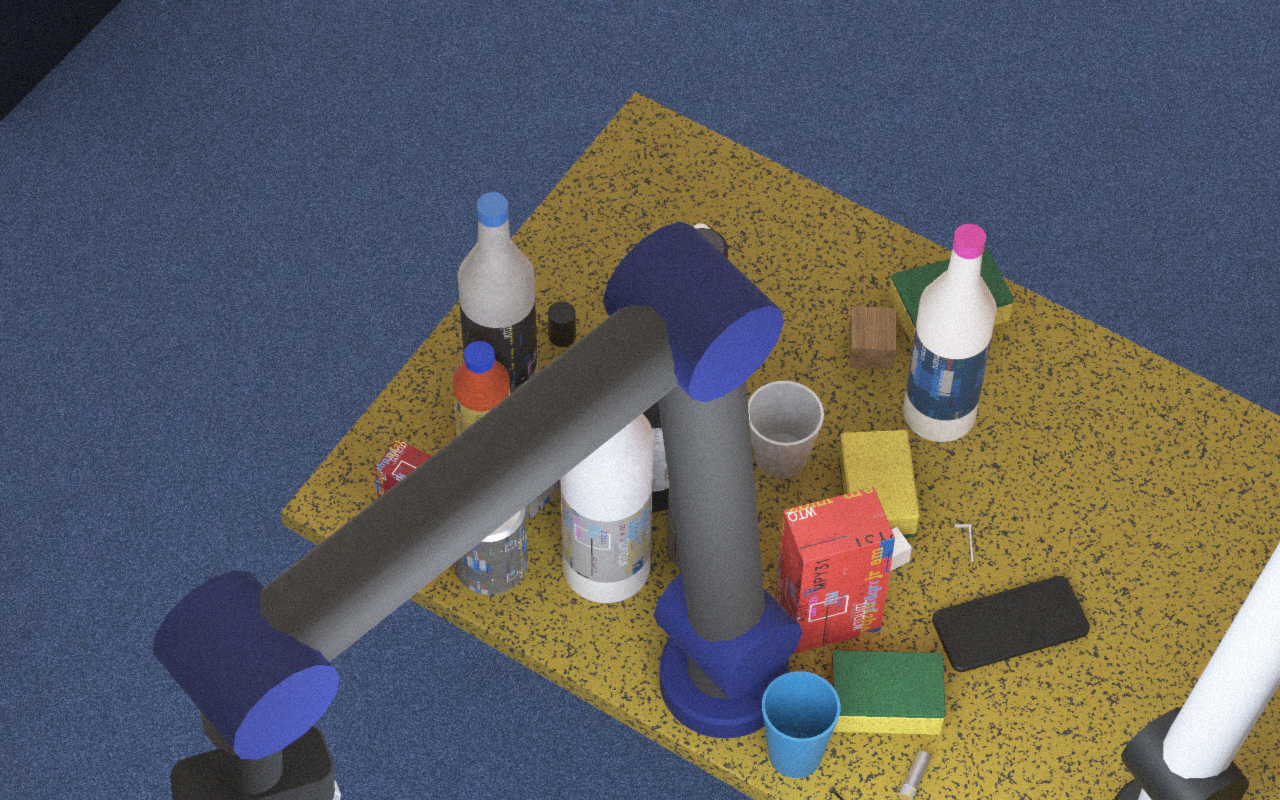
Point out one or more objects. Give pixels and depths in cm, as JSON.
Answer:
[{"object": "bottle", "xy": [609, 517], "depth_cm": 272.1}, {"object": "cup", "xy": [799, 721], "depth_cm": 276.1}]

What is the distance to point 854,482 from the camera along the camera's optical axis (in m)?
2.891

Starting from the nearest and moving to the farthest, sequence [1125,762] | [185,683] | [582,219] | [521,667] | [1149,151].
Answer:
[185,683] < [1125,762] < [582,219] < [521,667] < [1149,151]

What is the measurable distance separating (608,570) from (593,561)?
0.067 feet

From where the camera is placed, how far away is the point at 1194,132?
4.128m

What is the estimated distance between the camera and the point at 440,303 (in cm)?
394.5

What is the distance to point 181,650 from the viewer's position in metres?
2.111

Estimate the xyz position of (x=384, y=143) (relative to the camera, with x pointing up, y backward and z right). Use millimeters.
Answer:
(367, -4102, -365)

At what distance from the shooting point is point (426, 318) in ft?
12.896

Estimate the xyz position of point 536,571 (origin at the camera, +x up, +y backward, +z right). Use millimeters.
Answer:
(-172, -2875, -104)

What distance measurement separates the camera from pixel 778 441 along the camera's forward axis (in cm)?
296.0

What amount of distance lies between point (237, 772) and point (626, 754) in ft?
4.550

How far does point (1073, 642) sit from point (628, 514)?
47.1 centimetres

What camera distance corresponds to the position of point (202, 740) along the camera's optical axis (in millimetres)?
3568

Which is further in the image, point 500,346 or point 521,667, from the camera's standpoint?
point 521,667

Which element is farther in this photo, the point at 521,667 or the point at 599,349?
the point at 521,667

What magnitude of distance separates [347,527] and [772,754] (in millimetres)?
718

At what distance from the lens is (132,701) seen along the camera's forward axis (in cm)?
359.7
